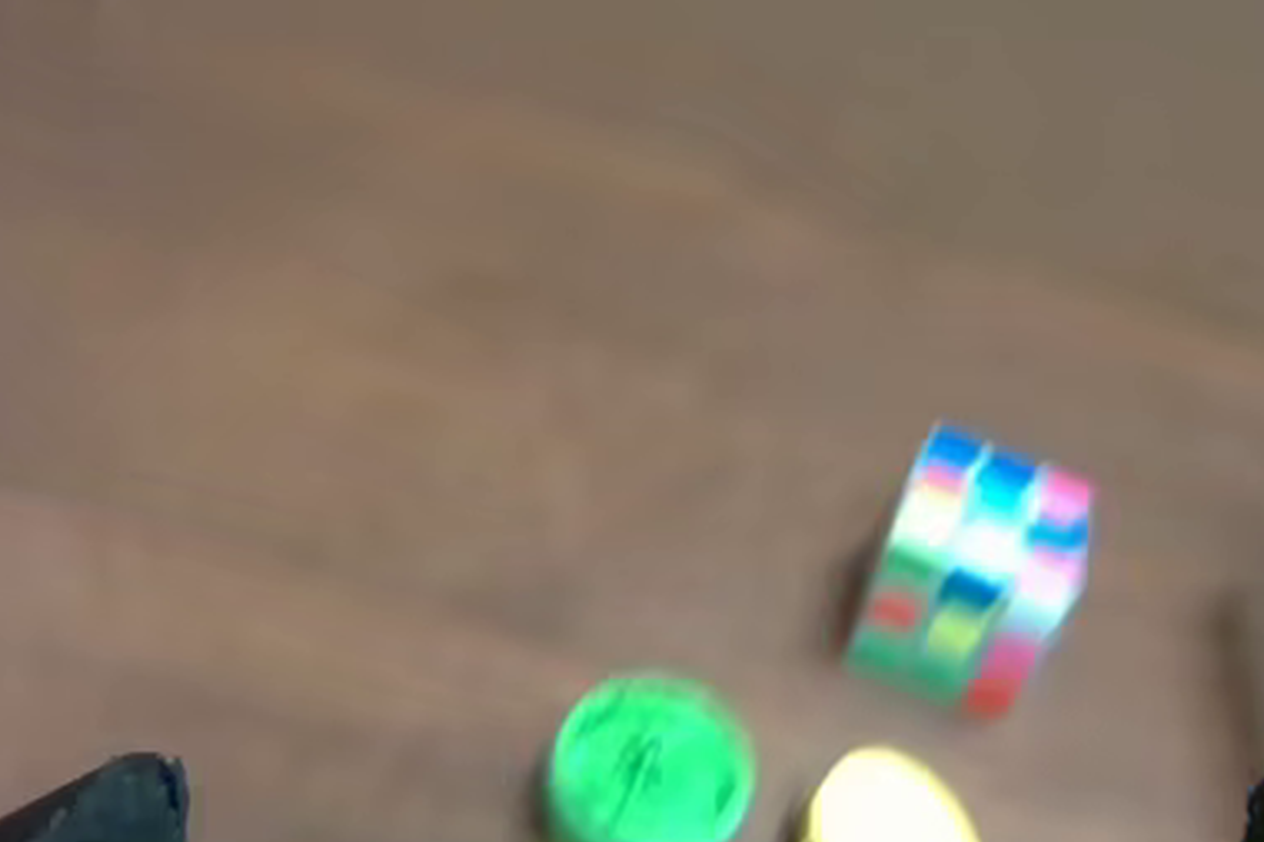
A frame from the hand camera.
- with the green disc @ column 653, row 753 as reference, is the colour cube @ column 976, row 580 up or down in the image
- up
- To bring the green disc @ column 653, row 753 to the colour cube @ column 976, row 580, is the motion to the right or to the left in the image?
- right
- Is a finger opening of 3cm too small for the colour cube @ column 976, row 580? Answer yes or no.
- yes
